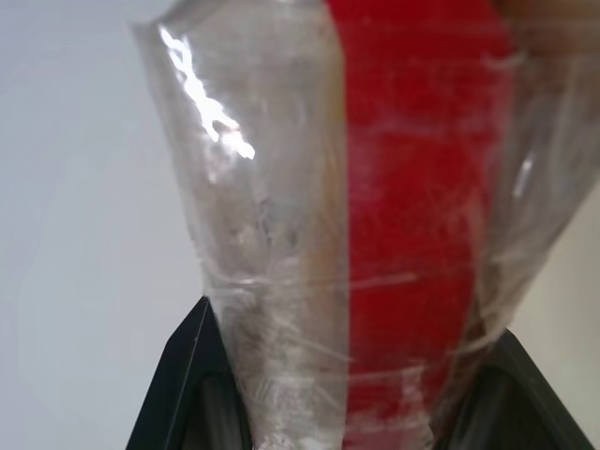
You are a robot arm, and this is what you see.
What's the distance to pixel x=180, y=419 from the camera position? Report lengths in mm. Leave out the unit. 58
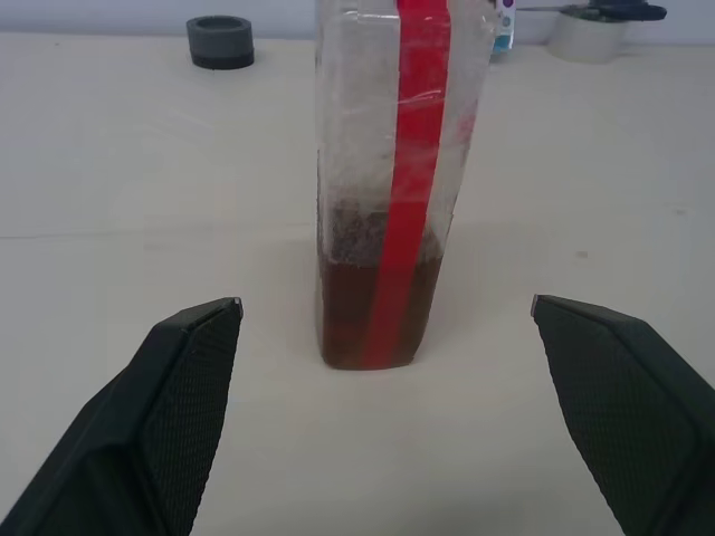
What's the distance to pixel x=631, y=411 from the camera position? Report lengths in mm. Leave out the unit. 69
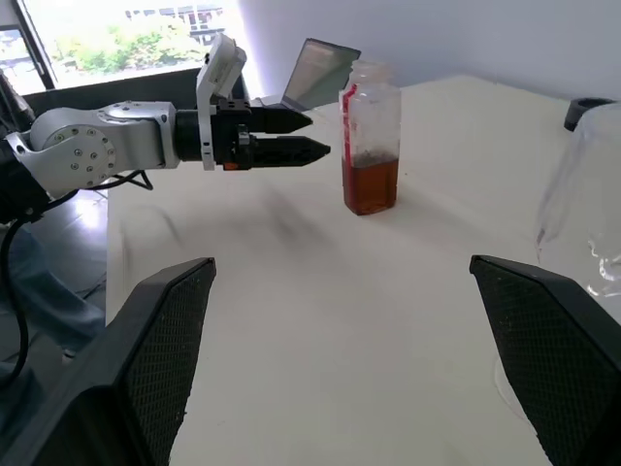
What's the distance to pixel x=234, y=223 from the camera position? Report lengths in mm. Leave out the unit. 444
